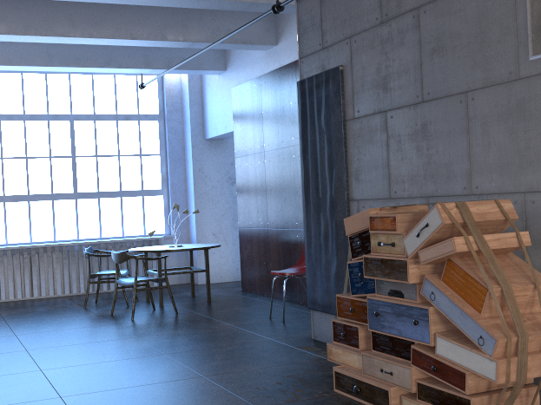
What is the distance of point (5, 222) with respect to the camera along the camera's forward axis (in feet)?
40.8

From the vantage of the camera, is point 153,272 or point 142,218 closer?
point 153,272

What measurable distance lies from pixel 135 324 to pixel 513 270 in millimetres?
5604

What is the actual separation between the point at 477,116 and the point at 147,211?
355 inches

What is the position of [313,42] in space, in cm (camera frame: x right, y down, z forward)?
(40, -149, 720)

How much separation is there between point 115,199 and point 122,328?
4.77m

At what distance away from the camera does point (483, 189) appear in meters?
5.08

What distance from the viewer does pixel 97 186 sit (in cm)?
1304

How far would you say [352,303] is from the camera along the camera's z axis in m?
5.37

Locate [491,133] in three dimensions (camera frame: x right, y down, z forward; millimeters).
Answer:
(1427, -449, 4988)

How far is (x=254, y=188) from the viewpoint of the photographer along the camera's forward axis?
11269 mm

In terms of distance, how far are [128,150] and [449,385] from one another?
9832mm

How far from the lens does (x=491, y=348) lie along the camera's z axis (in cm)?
396

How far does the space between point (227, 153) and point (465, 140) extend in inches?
335

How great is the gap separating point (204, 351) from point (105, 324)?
94.6 inches

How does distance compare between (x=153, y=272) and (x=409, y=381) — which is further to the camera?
(x=153, y=272)

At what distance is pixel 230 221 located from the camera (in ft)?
44.2

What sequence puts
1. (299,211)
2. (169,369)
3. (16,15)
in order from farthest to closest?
(299,211) > (16,15) > (169,369)

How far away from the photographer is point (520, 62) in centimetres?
472

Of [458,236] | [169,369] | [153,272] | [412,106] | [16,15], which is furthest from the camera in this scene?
[153,272]

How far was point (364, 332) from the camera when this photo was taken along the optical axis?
531 cm

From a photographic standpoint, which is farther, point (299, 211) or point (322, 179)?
point (299, 211)

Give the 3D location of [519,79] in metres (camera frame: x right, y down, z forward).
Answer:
(1.53, -0.76, 4.74)
